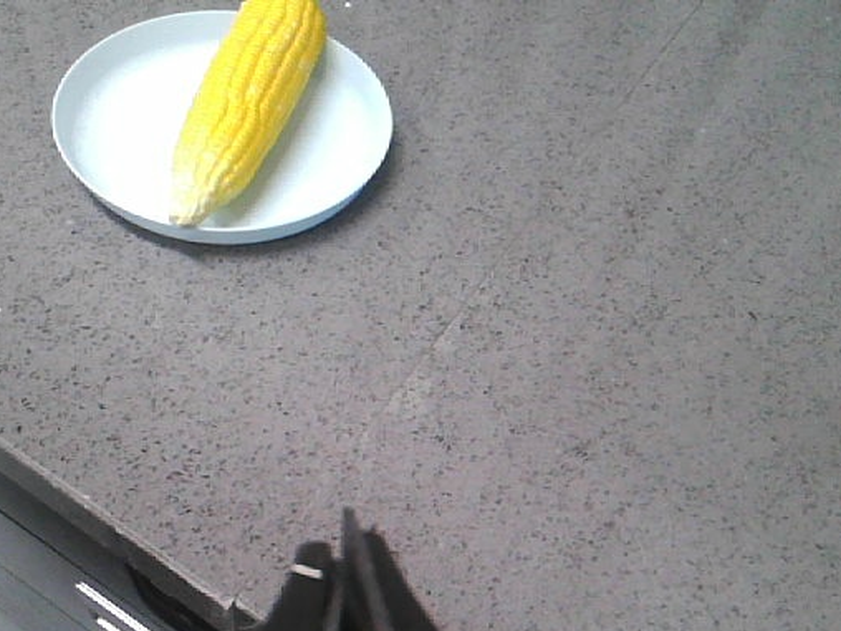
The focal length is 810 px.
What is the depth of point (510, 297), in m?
0.42
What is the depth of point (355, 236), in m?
0.43
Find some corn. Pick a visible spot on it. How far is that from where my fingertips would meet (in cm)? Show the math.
Where the fingertips would meet: at (351, 602), depth ≈ 11.7 cm
Corn: at (272, 48), depth ≈ 43.6 cm
Forward = object depth - fingertip depth = 43.6 - 11.7 = 31.9 cm
Right of the fingertips ≈ -3.4 cm
Down from the fingertips ≈ -20.7 cm
Total distance = √(forward² + right² + down²) = √(31.9² + (-3.4)² + (-20.7)²) = 38.2 cm
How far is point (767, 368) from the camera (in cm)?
40.2
